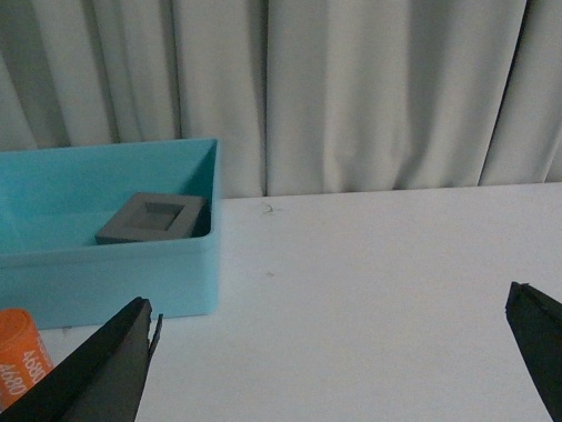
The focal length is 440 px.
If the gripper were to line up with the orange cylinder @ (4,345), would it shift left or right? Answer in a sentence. To reach the orange cylinder @ (4,345), the hand has to go left.
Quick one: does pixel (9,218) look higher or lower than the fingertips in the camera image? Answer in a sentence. In the camera image, pixel (9,218) appears higher than the fingertips.
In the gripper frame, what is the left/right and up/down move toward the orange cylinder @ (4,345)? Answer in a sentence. The sideways and vertical offset from the gripper's axis to the orange cylinder @ (4,345) is 20.8 centimetres left and 18.4 centimetres down.
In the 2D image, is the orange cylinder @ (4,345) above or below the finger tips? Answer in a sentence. The orange cylinder @ (4,345) appears below the finger tips in the 2D image.
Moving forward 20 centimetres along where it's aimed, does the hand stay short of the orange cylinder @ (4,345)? no
